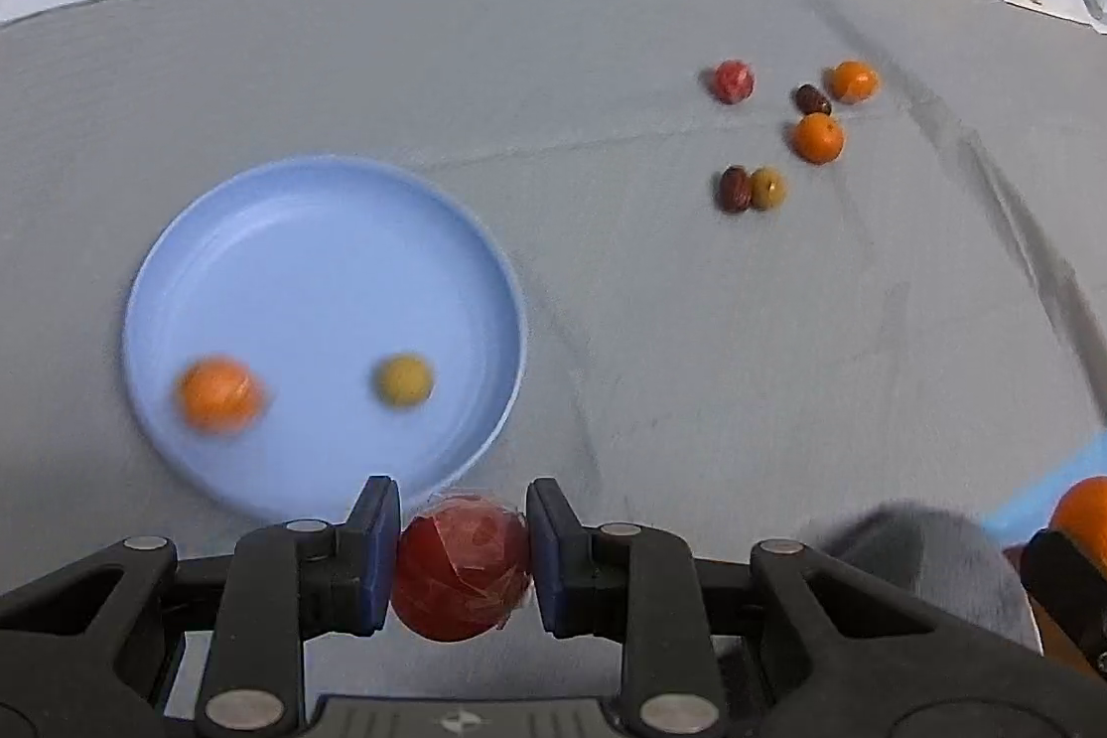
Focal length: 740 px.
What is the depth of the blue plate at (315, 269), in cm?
37.0
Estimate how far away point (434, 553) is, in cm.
12.5
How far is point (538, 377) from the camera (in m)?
0.385
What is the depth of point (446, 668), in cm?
31.3
